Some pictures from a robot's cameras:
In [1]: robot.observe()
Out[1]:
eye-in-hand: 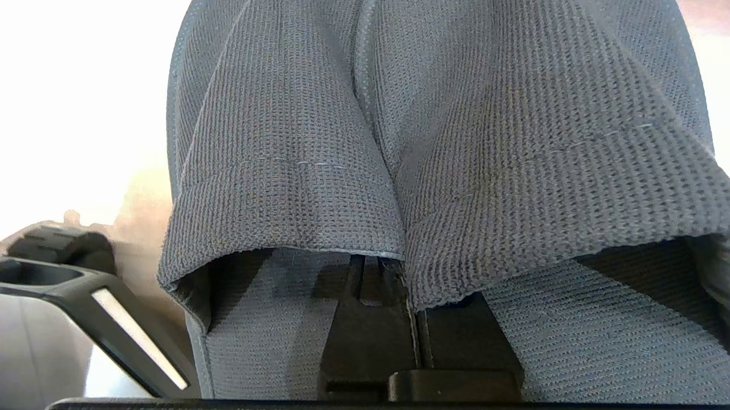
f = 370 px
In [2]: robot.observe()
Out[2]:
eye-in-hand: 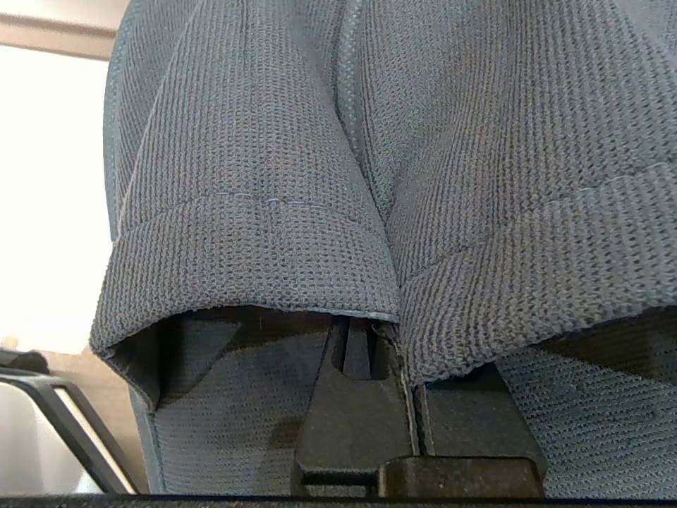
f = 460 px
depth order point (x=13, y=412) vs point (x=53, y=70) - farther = point (x=53, y=70)
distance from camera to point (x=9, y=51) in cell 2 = 25.0 inches
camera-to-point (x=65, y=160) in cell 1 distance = 19.1 inches
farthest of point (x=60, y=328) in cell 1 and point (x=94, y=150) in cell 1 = point (x=94, y=150) in cell 1
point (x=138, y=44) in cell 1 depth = 19.0 inches
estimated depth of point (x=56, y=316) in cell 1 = 10.5 inches
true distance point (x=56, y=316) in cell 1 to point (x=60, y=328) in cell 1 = 0.4 inches
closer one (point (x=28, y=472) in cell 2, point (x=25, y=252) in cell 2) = point (x=28, y=472) in cell 2
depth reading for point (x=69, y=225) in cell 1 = 19.4 inches
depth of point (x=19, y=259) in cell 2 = 23.1 inches
